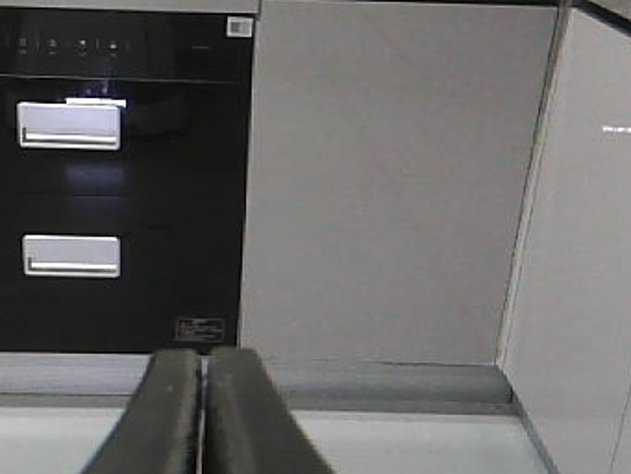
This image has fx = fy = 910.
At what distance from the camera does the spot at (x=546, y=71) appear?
149 cm
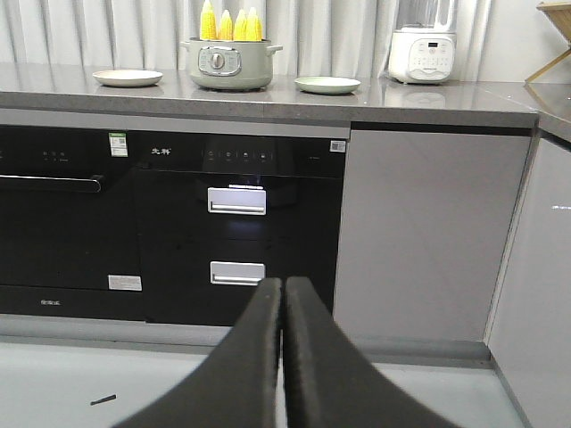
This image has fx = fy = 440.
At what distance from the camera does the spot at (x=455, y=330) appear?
138 cm
